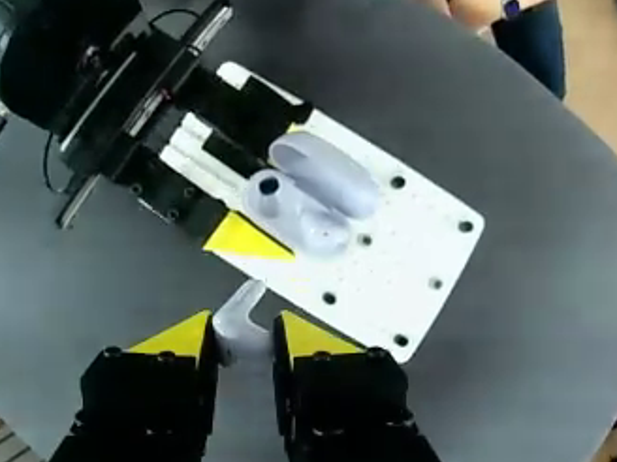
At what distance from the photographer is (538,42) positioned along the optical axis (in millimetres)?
668

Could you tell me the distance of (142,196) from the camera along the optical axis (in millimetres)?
166

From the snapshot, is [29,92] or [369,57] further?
[369,57]

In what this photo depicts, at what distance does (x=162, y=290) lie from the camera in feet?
1.142

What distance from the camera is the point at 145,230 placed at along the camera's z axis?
34.8cm

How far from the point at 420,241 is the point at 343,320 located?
0.328ft

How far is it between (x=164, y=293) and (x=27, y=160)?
20.8 cm

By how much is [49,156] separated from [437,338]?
0.429 meters

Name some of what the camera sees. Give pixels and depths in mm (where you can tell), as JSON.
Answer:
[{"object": "open case", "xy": [316, 190], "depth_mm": 156}, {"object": "earbud", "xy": [239, 314]}]

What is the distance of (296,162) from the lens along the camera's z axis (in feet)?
0.496

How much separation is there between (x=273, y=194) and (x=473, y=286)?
28.4 cm

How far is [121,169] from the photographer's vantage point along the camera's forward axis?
0.160 m

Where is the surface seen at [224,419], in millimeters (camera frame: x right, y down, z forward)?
(-74, 185, 349)

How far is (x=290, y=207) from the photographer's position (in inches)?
6.28

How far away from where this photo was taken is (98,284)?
1.127ft

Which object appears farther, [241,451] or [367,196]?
[241,451]

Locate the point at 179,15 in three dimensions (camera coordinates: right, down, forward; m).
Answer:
(-0.132, -0.224, 0.357)

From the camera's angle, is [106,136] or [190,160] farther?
[190,160]
